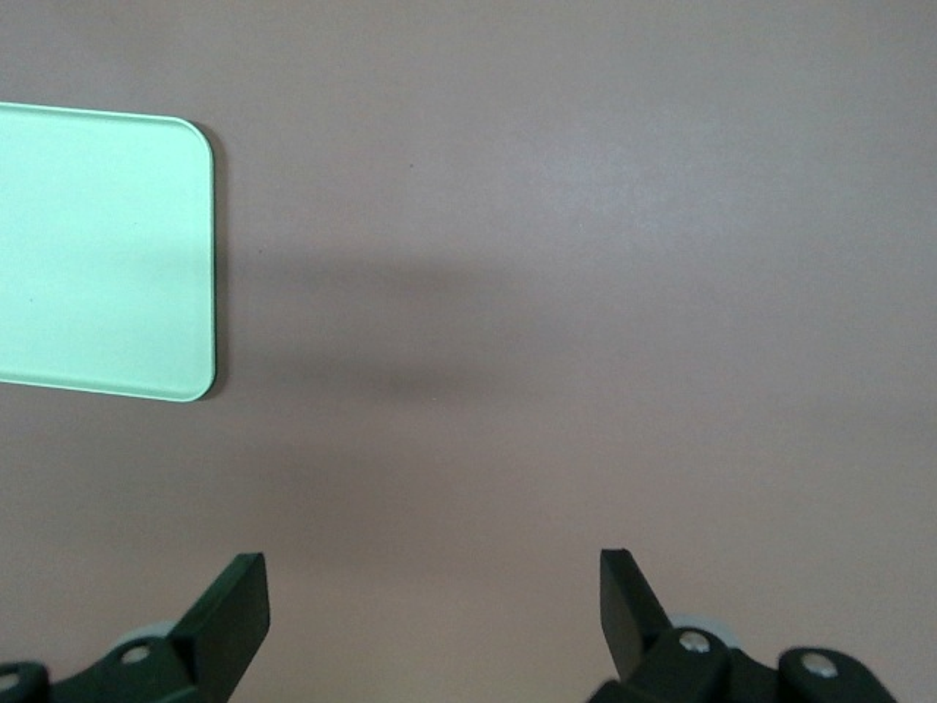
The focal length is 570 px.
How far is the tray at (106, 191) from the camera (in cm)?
54.1
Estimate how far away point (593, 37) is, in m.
0.462
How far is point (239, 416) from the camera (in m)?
0.564
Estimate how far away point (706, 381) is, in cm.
51.6
